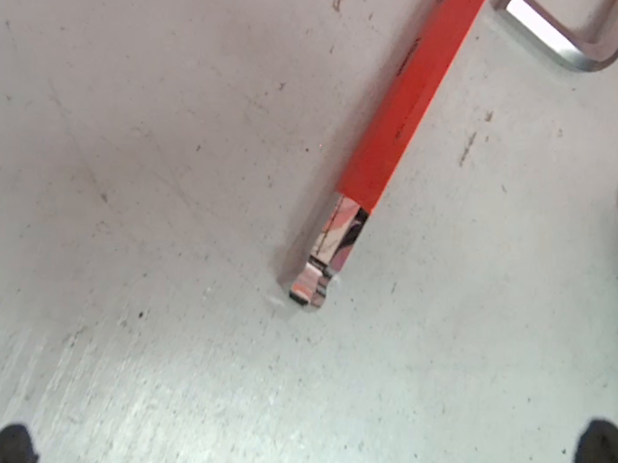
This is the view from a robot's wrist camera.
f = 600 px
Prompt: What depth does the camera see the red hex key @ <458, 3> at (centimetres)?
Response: 15.6

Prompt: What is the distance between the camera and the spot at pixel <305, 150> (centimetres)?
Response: 15.8

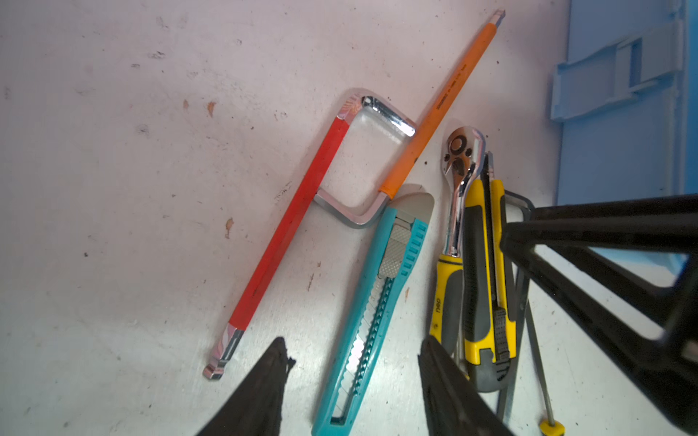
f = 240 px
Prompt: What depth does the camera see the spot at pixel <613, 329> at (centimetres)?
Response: 9.5

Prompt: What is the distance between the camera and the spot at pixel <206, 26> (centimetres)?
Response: 13.9

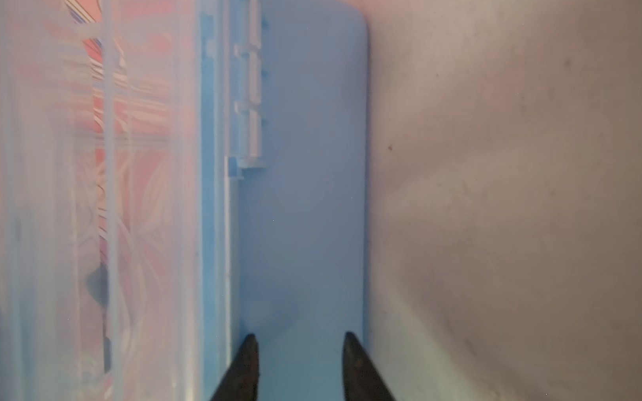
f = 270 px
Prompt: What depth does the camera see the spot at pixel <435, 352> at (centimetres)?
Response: 10.2

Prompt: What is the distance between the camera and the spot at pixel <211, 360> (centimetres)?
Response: 9.3

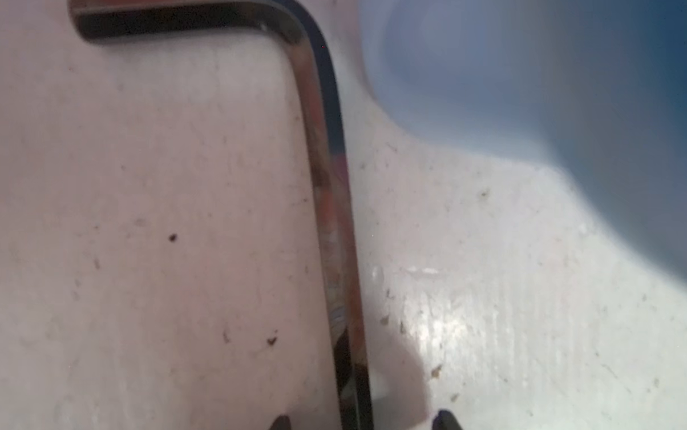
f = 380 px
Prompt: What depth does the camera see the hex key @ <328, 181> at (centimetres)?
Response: 8.4

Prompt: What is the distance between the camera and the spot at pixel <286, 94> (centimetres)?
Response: 8.2

